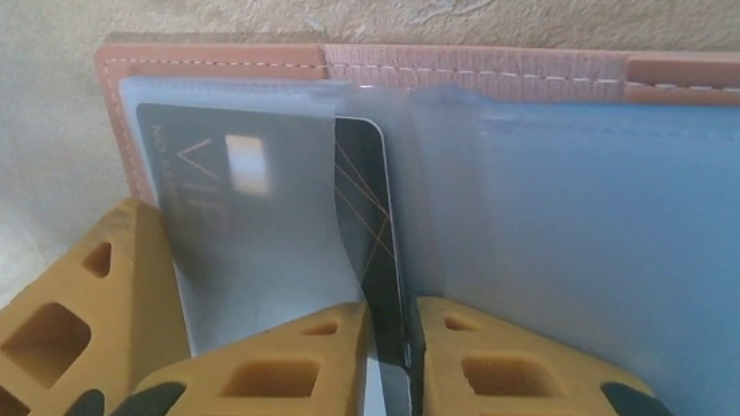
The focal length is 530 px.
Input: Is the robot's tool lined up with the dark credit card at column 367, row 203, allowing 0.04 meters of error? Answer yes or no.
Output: Yes
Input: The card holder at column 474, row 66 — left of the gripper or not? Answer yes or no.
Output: No
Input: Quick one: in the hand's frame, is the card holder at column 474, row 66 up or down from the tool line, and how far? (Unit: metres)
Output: Looks like 0.048 meters up.
